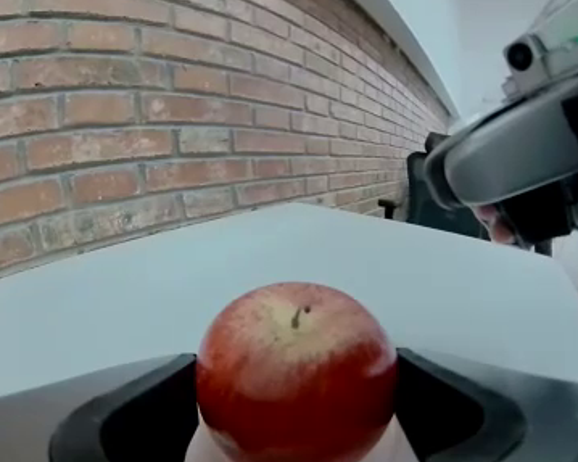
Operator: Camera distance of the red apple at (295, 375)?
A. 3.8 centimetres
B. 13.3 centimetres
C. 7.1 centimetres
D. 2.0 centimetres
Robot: C.
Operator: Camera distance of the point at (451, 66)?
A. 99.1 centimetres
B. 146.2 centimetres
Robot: B.
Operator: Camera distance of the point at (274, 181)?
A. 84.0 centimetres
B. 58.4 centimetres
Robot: B.
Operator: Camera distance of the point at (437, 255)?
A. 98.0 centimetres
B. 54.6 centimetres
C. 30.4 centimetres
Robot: C.
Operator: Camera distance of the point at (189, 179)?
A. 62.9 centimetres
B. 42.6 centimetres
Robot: B.
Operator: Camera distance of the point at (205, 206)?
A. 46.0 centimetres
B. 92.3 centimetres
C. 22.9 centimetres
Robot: A.
